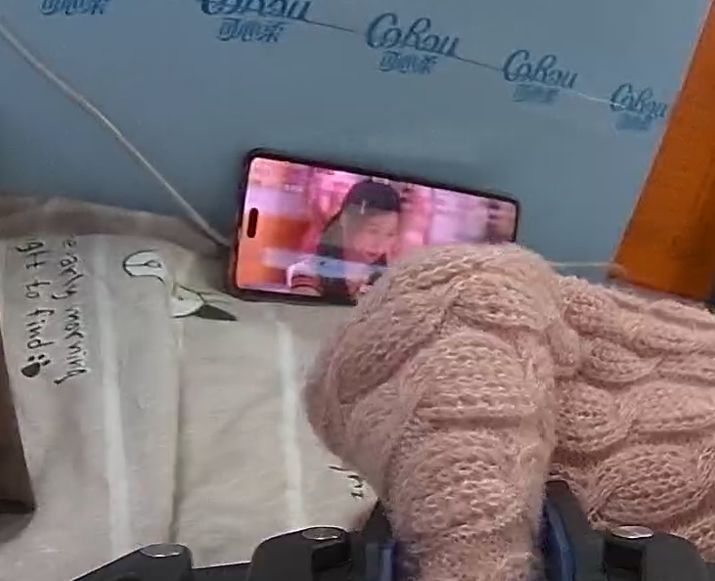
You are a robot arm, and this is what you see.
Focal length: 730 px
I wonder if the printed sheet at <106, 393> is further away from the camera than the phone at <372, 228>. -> no
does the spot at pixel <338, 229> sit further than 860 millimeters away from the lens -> no
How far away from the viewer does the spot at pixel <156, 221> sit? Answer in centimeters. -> Roughly 34.5 centimeters.
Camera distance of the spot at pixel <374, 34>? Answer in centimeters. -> About 34.9 centimeters.
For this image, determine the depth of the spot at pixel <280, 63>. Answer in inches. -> Roughly 13.4 inches.
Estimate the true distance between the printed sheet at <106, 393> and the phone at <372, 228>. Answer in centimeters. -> About 17.6 centimeters, straight-line.
